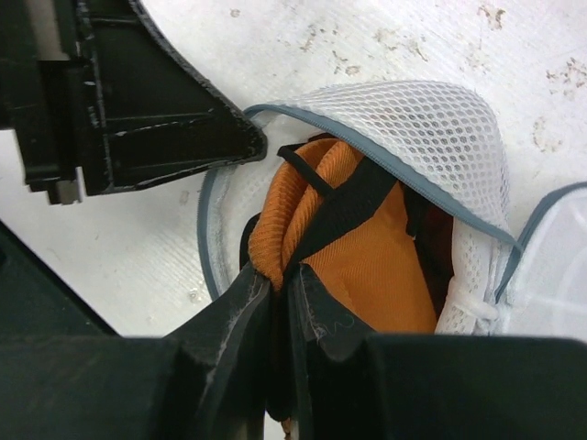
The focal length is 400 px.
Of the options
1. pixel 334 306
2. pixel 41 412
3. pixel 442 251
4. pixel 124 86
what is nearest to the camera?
pixel 41 412

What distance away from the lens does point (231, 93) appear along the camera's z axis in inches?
11.60

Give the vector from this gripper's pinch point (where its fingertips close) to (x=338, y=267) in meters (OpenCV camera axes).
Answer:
(0.023, 0.000, 0.004)

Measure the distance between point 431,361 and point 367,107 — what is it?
0.147m

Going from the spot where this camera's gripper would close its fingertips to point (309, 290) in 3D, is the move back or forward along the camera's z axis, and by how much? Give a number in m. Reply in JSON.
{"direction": "back", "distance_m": 0.040}

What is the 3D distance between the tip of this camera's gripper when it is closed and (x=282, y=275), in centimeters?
2.3

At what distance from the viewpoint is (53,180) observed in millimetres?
127

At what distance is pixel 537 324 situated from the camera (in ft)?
0.766

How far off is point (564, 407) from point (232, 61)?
0.305 metres

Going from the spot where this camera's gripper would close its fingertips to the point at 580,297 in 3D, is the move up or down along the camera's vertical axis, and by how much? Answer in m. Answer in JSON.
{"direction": "down", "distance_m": 0.028}

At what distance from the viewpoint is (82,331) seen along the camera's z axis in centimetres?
29.2

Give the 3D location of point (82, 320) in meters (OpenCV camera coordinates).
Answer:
(-0.158, 0.075, 0.293)

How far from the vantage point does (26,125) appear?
12.0 cm

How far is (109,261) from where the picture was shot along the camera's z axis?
0.970 ft

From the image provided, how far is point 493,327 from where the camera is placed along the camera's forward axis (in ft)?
0.671

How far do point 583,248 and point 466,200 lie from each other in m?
0.125

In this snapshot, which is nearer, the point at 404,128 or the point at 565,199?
the point at 404,128

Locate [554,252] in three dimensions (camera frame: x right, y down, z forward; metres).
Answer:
(0.155, 0.019, 0.236)

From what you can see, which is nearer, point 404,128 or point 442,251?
point 404,128

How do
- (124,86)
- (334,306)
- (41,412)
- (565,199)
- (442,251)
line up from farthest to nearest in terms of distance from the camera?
(565,199) > (442,251) > (124,86) > (334,306) > (41,412)

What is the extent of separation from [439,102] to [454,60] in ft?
0.473

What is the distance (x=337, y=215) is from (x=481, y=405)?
119mm

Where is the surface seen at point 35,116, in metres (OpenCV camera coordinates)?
(-0.080, -0.032, 0.120)

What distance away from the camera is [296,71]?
0.957 feet

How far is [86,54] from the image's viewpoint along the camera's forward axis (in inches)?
5.00

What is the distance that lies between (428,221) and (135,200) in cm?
21.1

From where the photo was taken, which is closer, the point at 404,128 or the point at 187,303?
the point at 404,128
